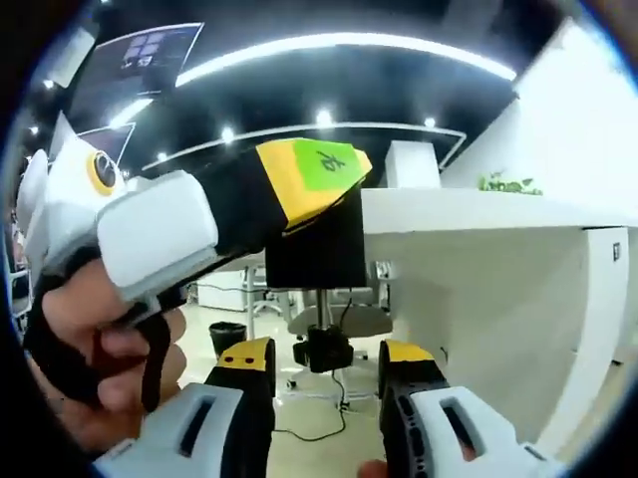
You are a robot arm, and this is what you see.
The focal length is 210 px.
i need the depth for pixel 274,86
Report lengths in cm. Roughly 219.4 centimetres.
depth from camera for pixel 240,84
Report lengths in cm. Roughly 204.0 centimetres from the viewpoint.
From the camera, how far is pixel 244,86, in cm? Somewhere near 208.8 centimetres.
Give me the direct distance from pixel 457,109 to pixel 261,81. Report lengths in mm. Just about 2883 millimetres.
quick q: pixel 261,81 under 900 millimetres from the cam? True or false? False.
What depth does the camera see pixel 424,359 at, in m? Somewhere near 0.075 metres.
